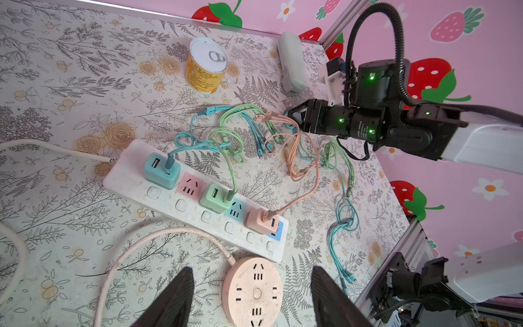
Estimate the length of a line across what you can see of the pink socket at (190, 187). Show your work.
Real span ≈ 3.3 cm
Opposite edges: (186, 196), (196, 177)
Apparent span = √((196 − 186)² + (196 − 177)²) = 21 px
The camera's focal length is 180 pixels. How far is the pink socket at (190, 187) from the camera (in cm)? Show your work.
Depth = focal length × real span ÷ apparent span = 180 × 3.3 ÷ 21 = 28.3 cm
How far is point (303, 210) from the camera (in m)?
0.428
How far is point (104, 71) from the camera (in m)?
0.310
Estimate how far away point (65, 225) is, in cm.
23.4
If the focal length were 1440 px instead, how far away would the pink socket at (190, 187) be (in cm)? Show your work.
Depth = focal length × real span ÷ apparent span = 1440 × 3.3 ÷ 21 = 226.3 cm
